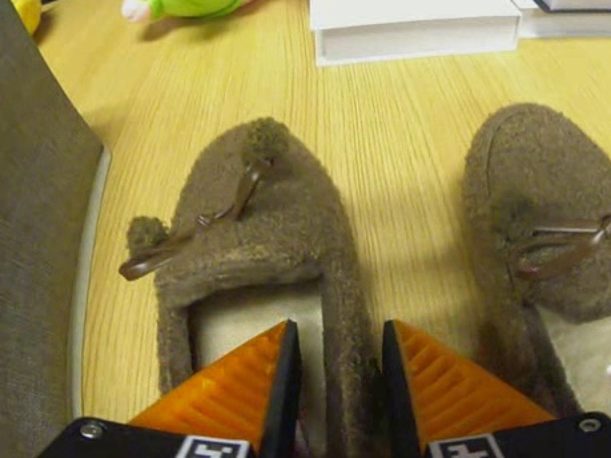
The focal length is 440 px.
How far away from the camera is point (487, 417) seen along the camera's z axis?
0.091 meters

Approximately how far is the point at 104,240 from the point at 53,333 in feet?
0.265

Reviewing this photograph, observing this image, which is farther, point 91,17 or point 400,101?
point 91,17

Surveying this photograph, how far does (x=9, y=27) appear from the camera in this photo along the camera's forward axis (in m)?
0.175

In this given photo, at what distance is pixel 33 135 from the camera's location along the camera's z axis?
204 millimetres

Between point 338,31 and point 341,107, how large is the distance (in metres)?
0.068

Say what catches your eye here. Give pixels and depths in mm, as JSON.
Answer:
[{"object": "wooden table", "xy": [410, 132], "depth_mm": 255}]

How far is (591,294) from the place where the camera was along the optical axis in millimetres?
105

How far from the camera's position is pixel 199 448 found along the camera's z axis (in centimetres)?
7.7

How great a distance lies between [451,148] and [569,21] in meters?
0.186

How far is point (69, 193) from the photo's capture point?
23.6cm

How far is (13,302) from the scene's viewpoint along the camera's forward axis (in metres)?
0.168

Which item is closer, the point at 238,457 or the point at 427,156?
the point at 238,457

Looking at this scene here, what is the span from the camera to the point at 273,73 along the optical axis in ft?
1.037

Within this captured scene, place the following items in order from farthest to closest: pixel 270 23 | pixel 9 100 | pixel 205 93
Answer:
pixel 270 23, pixel 205 93, pixel 9 100

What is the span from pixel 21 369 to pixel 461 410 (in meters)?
0.178

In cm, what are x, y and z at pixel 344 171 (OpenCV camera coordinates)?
(2.2, -3.8, 24.7)

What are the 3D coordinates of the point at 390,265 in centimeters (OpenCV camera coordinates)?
(4.0, 2.1, 20.7)
